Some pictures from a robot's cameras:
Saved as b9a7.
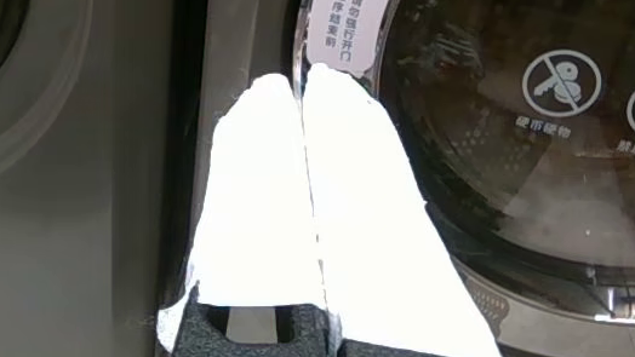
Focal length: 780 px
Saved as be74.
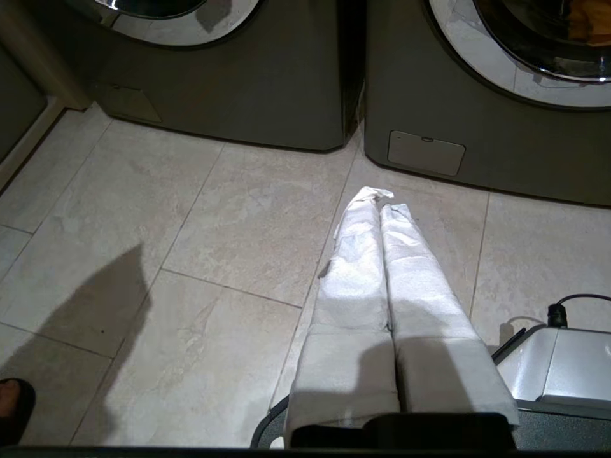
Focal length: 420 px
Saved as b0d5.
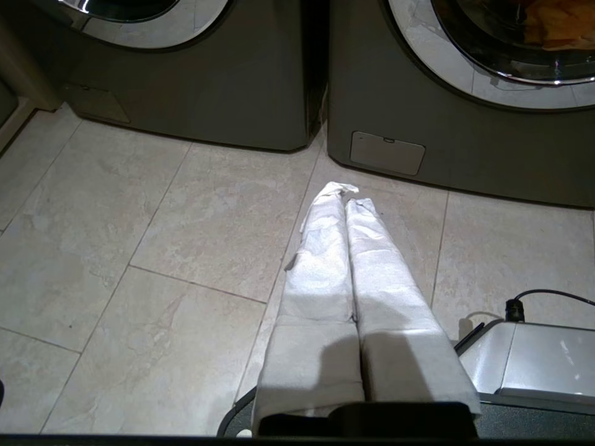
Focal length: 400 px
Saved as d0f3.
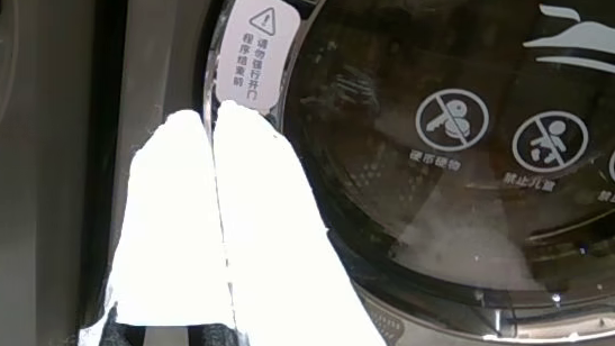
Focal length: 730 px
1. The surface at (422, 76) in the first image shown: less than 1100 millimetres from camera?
yes
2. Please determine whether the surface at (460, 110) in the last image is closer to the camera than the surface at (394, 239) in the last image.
yes
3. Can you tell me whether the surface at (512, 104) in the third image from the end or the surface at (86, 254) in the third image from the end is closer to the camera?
Of the surface at (512, 104) in the third image from the end and the surface at (86, 254) in the third image from the end, the lower depth value goes to the surface at (512, 104) in the third image from the end.
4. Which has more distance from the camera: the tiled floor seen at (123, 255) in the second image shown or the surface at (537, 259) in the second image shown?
Between the surface at (537, 259) in the second image shown and the tiled floor seen at (123, 255) in the second image shown, the more distant from the lens is the tiled floor seen at (123, 255) in the second image shown.
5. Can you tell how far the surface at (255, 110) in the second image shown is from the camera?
The distance from the camera to the surface at (255, 110) in the second image shown is 1095 millimetres.
